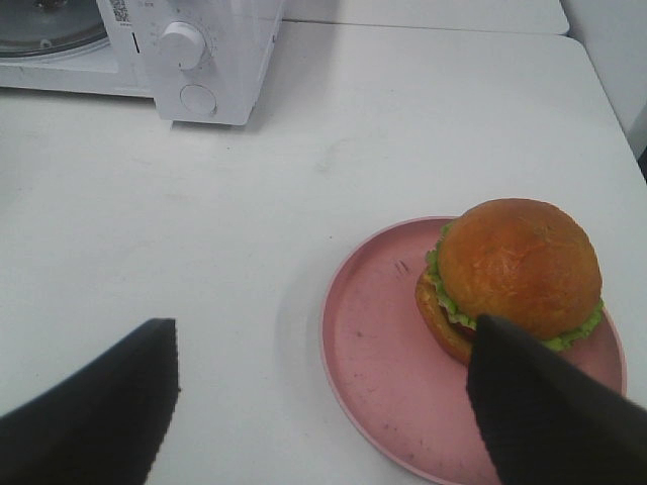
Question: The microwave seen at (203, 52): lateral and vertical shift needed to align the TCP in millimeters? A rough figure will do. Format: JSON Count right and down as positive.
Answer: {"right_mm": -99, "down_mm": -53}

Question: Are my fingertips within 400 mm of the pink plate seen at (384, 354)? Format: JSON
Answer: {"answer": true}

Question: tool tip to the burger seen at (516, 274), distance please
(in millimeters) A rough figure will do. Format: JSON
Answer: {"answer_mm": 223}

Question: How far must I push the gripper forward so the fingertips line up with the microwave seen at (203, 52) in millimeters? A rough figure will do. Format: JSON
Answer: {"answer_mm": 380}

